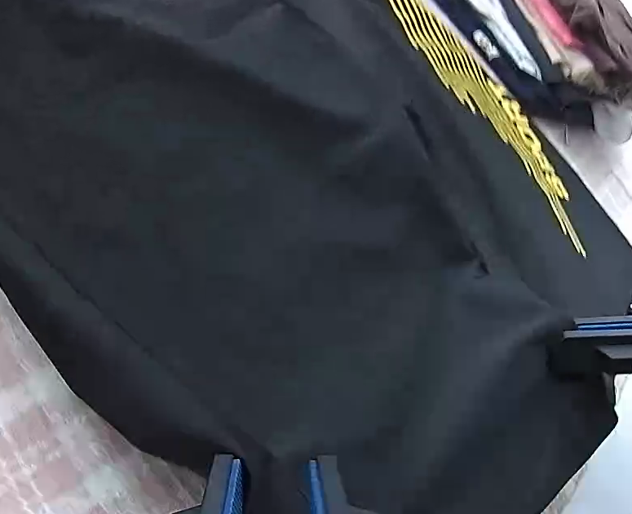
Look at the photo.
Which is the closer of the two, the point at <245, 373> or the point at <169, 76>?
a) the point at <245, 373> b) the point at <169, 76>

a)

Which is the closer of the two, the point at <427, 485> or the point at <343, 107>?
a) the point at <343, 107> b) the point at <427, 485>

b)

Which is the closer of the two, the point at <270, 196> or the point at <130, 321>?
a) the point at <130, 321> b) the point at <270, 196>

a)

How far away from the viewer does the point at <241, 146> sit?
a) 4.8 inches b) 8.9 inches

b)

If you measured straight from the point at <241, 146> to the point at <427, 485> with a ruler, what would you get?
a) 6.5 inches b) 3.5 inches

a)

